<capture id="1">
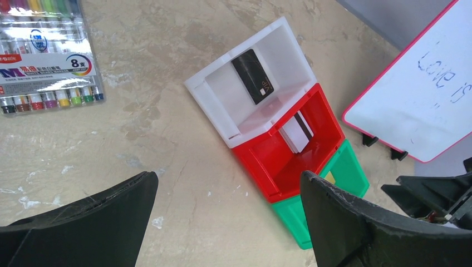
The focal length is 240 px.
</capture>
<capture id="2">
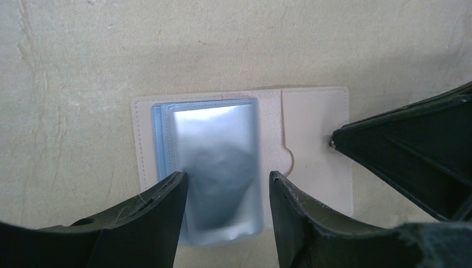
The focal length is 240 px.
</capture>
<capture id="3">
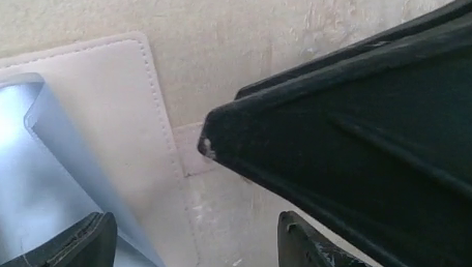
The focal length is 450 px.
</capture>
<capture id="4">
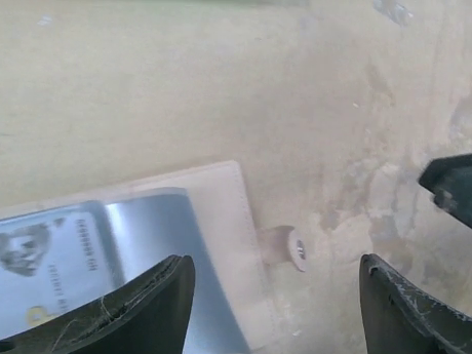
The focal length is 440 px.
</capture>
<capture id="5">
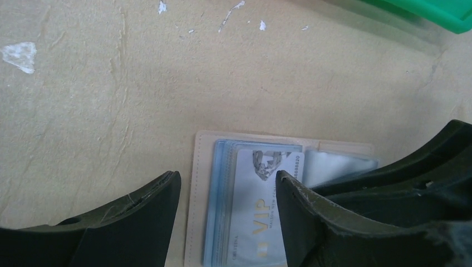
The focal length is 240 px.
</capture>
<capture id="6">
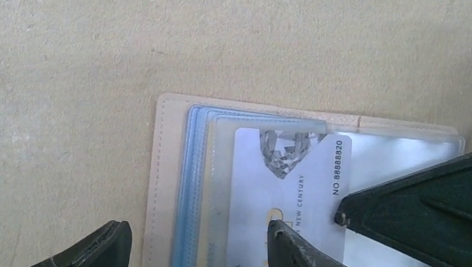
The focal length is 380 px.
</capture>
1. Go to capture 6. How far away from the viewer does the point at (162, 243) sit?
about 175 millimetres
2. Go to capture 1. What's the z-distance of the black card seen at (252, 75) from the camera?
about 422 millimetres
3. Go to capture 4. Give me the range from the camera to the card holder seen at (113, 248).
about 227 millimetres
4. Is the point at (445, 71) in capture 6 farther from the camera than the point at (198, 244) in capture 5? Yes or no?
yes
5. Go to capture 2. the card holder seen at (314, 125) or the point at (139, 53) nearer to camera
the point at (139, 53)
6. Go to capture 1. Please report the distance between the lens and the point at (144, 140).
about 328 millimetres
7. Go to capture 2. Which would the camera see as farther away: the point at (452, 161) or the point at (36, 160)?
the point at (36, 160)
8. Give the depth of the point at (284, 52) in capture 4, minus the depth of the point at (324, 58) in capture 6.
83 millimetres
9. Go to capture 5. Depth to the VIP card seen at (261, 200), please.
about 176 millimetres
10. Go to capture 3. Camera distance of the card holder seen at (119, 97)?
about 174 millimetres
